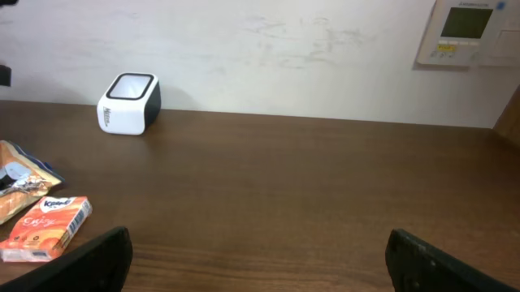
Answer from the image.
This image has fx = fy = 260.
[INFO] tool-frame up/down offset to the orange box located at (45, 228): 11.8 centimetres down.
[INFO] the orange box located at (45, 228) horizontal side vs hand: Left.
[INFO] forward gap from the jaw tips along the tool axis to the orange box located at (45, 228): 13.5 centimetres.
